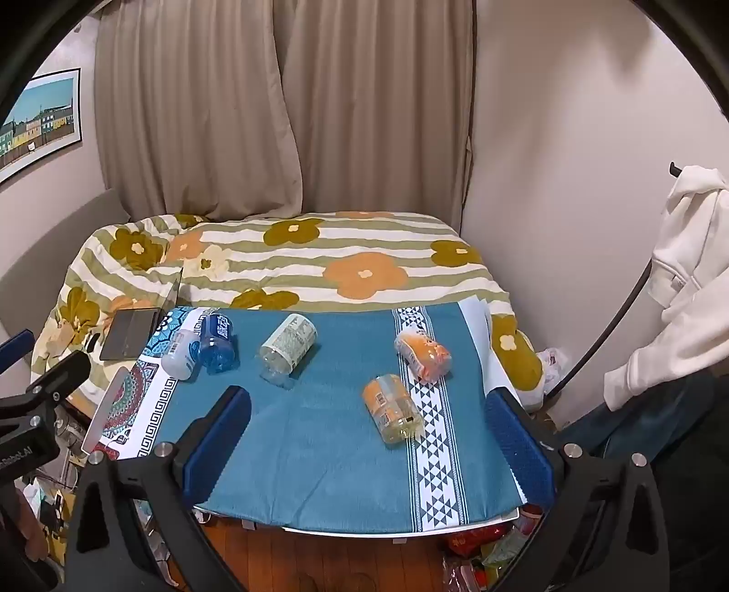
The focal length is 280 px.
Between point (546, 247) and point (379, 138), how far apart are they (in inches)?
39.42

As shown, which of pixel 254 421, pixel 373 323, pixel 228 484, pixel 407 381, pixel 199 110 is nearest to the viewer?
pixel 228 484

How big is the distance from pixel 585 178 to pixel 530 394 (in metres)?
0.650

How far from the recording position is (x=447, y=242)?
1.180m

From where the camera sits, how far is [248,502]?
0.888 feet

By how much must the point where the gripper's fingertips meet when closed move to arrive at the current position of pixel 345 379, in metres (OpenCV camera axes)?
(-0.032, 0.073, 0.306)

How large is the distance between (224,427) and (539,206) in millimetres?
1085

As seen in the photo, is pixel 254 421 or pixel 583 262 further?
pixel 583 262

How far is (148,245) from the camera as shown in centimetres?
108.6

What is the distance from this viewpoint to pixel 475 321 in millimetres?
515

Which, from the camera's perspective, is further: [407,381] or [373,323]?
[373,323]

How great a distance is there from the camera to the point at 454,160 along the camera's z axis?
4.365 ft

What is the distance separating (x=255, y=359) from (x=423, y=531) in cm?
37.8

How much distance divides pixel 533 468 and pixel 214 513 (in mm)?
374

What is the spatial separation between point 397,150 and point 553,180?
86.9 centimetres

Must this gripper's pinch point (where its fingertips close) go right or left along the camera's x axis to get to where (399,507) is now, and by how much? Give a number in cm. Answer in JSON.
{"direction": "right", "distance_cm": 4.2}

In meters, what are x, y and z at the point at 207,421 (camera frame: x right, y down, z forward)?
(-0.057, 0.040, 0.084)

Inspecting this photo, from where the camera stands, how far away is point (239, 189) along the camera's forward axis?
1.335 metres

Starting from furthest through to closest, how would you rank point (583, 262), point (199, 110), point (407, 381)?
point (199, 110) → point (583, 262) → point (407, 381)

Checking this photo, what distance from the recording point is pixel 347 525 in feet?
0.856

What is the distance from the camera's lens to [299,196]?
1.300 meters

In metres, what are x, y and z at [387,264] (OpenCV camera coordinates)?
(0.087, -0.170, 1.026)

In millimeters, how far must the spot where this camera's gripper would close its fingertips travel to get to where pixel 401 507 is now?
260

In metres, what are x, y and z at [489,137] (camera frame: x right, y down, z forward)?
(0.592, -0.821, 1.049)

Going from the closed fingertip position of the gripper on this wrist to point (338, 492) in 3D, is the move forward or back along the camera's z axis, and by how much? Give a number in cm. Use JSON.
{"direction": "forward", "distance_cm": 16.6}

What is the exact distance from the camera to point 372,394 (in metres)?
0.362

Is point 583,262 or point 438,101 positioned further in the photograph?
point 438,101
